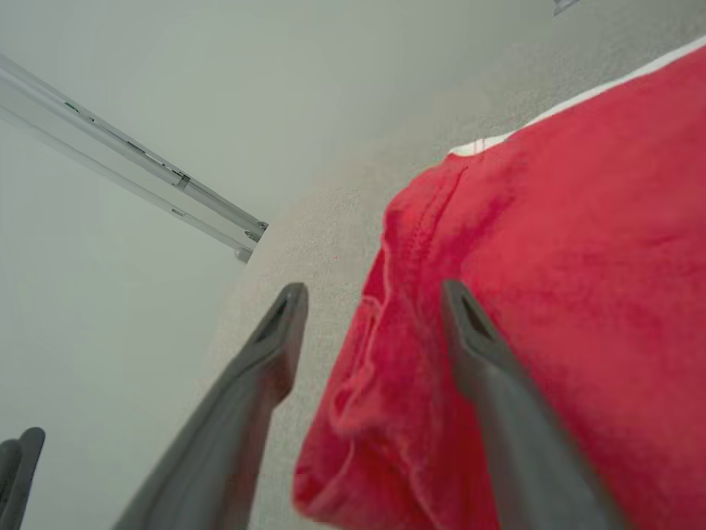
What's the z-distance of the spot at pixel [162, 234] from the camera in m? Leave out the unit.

1.145

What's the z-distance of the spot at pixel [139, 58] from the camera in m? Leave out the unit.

0.810

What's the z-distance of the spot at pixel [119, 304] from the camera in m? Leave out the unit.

1.021

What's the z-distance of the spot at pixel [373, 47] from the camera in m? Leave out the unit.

0.646

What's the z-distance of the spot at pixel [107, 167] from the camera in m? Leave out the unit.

1.052

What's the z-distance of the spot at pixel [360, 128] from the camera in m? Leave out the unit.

0.804

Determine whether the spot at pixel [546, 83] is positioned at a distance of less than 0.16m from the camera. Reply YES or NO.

NO.

